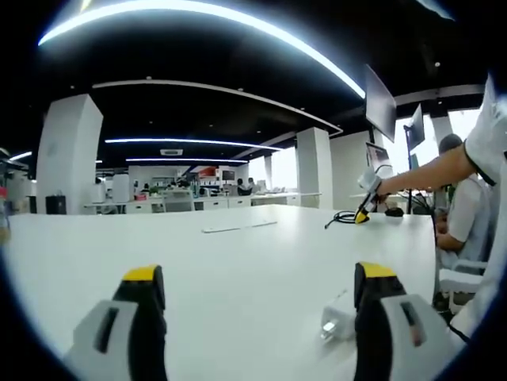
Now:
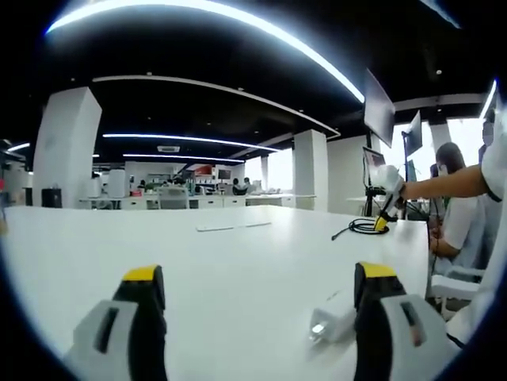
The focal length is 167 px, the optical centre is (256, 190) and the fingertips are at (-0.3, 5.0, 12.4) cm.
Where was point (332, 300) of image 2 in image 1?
[342, 298]
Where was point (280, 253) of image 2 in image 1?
[285, 253]
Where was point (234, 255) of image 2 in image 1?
[241, 255]
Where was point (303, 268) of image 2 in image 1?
[310, 267]
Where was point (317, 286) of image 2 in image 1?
[325, 284]
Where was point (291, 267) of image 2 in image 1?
[299, 266]
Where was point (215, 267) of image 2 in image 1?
[222, 268]
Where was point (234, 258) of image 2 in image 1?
[241, 258]
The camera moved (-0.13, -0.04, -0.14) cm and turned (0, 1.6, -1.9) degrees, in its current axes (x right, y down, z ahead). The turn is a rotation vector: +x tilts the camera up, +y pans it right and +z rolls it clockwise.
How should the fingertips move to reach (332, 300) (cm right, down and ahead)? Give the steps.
Same point in image 1: (342, 298)
Lens distortion: too large to triangulate
Depth by eye ≈ 12.3 cm
Right of the camera ≈ 7.3 cm
Down from the camera ≈ 10.6 cm
From the fingertips = (right, down, depth) − fingertips = (7.3, 10.6, 12.3) − (-0.3, 5.0, 12.4) = (7.6, 5.6, -0.1) cm
Would the fingertips close on that exact spot? no
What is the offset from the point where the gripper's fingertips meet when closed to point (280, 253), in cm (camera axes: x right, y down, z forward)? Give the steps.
Same point in image 1: (285, 253)
Lens distortion: small
Corrected for the turn = (285, 253) rotated by (0, -1.6, 1.9) degrees = (278, 254)
Disparity in x = 278 − 280 = -2 px, too small to triangulate
Depth by eye ≈ 34.6 cm
Right of the camera ≈ 5.1 cm
Down from the camera ≈ 13.9 cm
From the fingertips = (right, down, depth) − fingertips = (5.1, 13.9, 34.6) − (-0.3, 5.0, 12.4) = (5.4, 8.9, 22.2) cm
Would the fingertips close on that exact spot? no
